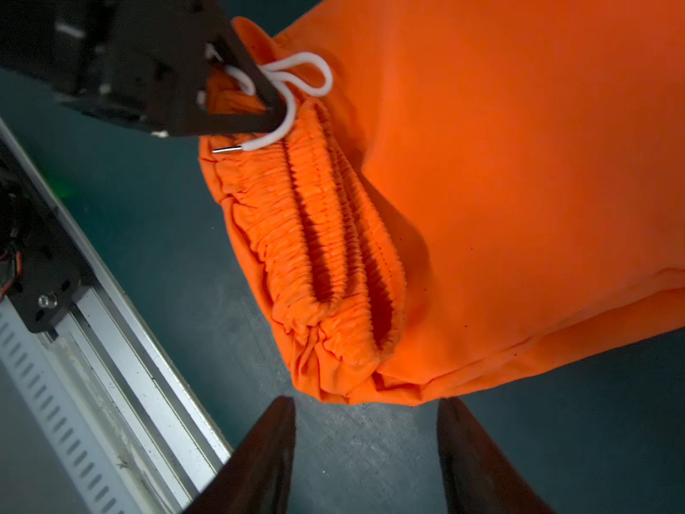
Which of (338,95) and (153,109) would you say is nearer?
(153,109)

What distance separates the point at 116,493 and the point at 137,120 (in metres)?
0.29

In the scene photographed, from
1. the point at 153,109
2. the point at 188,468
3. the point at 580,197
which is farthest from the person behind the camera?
the point at 188,468

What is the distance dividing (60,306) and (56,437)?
0.369 feet

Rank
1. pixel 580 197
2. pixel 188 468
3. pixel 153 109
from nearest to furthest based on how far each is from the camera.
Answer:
pixel 153 109 < pixel 580 197 < pixel 188 468

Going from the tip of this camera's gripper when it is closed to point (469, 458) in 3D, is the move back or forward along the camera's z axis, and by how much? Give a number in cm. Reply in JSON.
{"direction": "back", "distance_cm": 2.1}

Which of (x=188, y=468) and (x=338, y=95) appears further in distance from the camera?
(x=188, y=468)

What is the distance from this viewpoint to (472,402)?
195 millimetres

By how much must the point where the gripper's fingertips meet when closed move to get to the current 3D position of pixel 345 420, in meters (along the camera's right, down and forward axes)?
(-0.002, 0.063, 0.118)

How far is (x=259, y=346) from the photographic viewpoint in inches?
9.06

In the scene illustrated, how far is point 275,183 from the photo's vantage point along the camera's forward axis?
17.4cm

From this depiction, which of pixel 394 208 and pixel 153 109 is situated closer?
pixel 153 109

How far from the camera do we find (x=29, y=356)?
0.915 ft

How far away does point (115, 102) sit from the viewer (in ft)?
0.39

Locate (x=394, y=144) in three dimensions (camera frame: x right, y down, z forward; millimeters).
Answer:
(35, -70, 191)

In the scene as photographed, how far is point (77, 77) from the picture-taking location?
0.12 meters

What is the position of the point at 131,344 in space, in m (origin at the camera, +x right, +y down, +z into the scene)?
(-0.182, 0.070, 0.257)

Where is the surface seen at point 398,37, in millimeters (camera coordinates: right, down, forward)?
(38, -138, 191)

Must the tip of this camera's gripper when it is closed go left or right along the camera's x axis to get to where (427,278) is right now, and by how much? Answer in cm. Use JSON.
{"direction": "right", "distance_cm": 5.3}

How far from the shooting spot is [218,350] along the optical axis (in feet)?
0.78

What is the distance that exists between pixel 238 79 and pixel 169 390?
23.0cm

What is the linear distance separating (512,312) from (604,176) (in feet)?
0.31

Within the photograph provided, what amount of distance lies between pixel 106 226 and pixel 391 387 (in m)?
0.28

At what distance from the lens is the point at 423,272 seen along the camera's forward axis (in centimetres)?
19.1

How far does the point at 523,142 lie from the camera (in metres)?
0.17

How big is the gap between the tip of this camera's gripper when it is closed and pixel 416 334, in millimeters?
105

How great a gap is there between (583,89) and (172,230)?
31.3 centimetres
